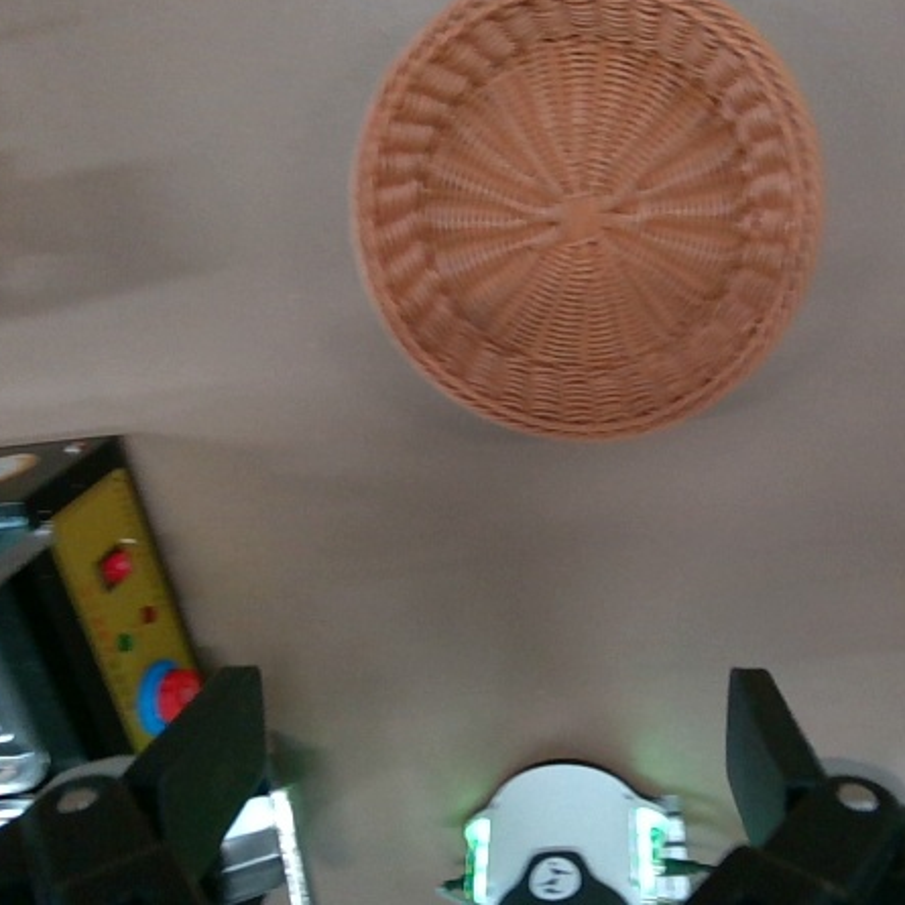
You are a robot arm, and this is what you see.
Lining up with the basket at <586, 226> — what's the left/right and up/down move for the gripper? 3.2cm right and 12.4cm up.
Determine the axial distance between the fingertips and the basket at <586, 226>. 39.7cm.
